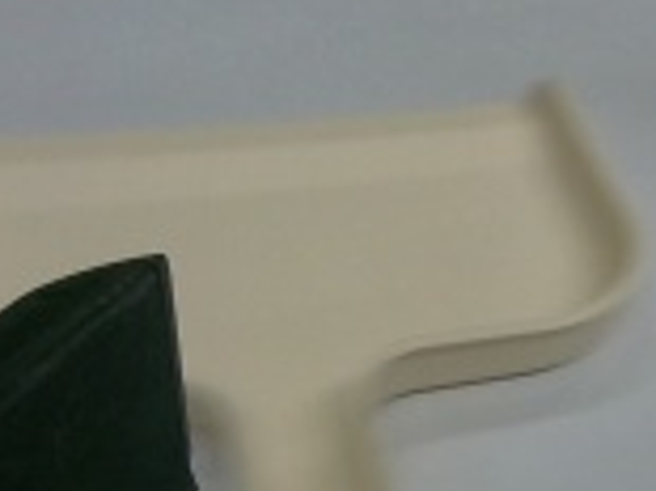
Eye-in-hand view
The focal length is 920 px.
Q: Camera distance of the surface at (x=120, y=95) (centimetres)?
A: About 28.4 cm.
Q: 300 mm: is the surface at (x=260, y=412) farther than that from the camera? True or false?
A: False.
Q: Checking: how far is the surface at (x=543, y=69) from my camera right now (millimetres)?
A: About 296 mm.
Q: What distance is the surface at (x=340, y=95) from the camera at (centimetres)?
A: About 28.5 cm.
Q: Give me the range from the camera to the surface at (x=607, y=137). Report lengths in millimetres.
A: About 270 mm.
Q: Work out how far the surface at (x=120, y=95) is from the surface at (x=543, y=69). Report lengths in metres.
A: About 0.129 m.
